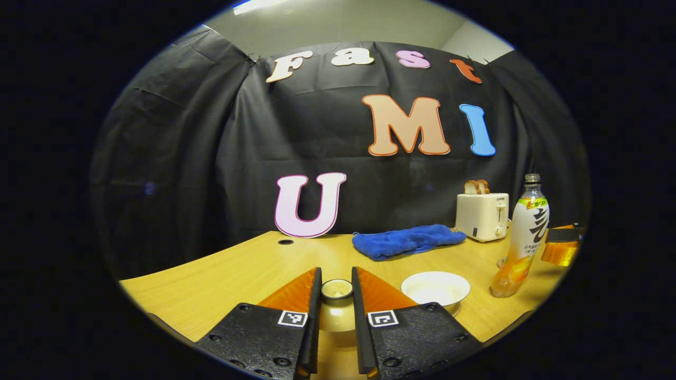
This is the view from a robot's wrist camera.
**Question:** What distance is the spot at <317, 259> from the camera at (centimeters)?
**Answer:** 38.7 centimetres

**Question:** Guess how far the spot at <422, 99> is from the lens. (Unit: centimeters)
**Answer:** 60.3 centimetres

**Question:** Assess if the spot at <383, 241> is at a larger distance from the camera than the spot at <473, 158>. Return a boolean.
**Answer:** False

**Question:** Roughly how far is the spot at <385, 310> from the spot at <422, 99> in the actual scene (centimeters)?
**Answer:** 86.4 centimetres

